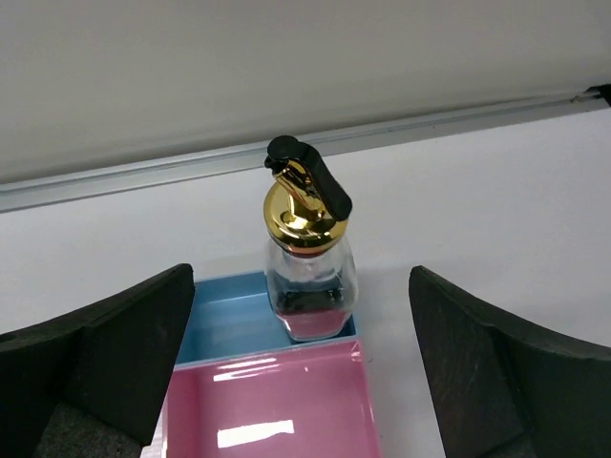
Along the gripper's pointing direction, would the gold-spout bottle lie beyond a 4 cm advance? no
What side-to-side motion aligns the claw with the blue tray located at (232,323)? Answer in a sentence. In the left-right direction, the blue tray located at (232,323) is displaced from the claw by 8.0 cm left.
From the wrist camera, does the glossy pink tray located at (289,403) show up left or right of the gripper? Answer in a sentence. With the gripper as reference, the glossy pink tray located at (289,403) sits to the left.
